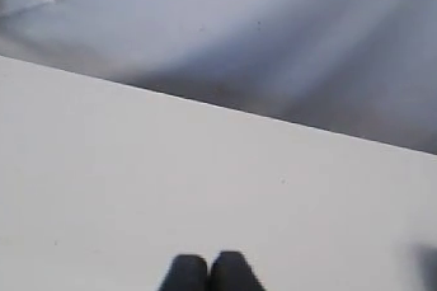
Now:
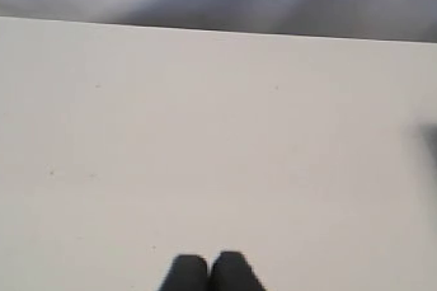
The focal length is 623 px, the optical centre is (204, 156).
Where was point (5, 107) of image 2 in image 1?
[19, 163]
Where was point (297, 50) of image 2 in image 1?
[307, 143]
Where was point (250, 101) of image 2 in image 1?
[256, 192]
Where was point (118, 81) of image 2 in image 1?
[132, 151]
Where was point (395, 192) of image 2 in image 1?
out of view
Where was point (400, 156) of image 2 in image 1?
[393, 277]
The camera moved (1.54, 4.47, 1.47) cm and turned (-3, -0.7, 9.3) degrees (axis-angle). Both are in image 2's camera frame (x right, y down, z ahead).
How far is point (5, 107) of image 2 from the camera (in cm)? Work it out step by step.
In image 1: (19, 163)
Lens distortion: small
With the camera's turn undone = (19, 163) rotated by (3, 0.7, -9.3) degrees = (28, 160)
Parallax in y = 160 - 107 = 53 px
Pixels from centre = 160 - 156 = 4 px
Depth = (focal length * move down - pixels from centre * move ahead) / parallax = (623 * 4.47 - 4 * 1.47) / 53 = (2784.81 - 5.88) / 53 = 2778.93 / 53 = 52.4 cm
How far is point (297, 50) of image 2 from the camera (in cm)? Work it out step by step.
In image 1: (307, 143)
Lens distortion: small
With the camera's turn undone = (307, 143) rotated by (3, 0.7, -9.3) degrees = (309, 93)
Parallax in y = 93 - 50 = 43 px
Pixels from centre = 93 - 156 = -63 px
Depth = (focal length * move down - pixels from centre * move ahead) / parallax = (623 * 4.47 - (-63) * 1.47) / 43 = (2784.81 - (-92.61)) / 43 = 2877.42 / 43 = 66.9 cm
